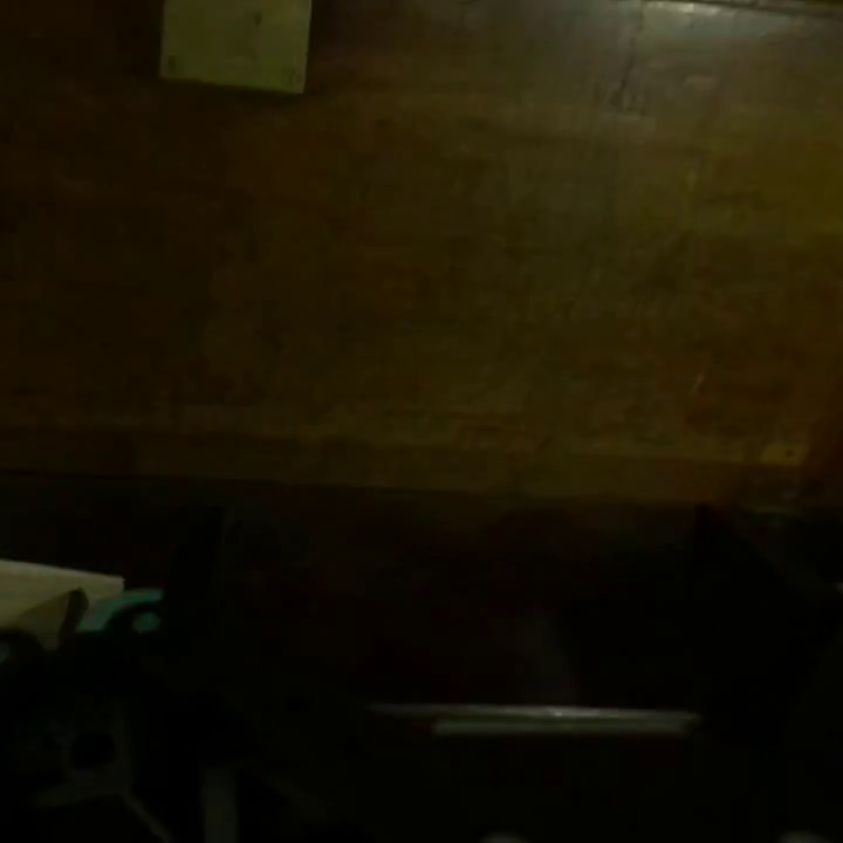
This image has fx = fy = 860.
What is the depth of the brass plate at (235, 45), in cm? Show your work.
True size: about 8.0 cm
Opposite edges: (161, 39), (308, 47)
Size in the image = sqrt((308 - 161)^2 + (47 - 39)^2) = 147 px
Depth = focal length * true size / size in the image = 860 * 8.0 / 147 = 46.8 cm
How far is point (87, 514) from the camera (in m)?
0.609
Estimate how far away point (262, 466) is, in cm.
60.2
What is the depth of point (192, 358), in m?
0.559
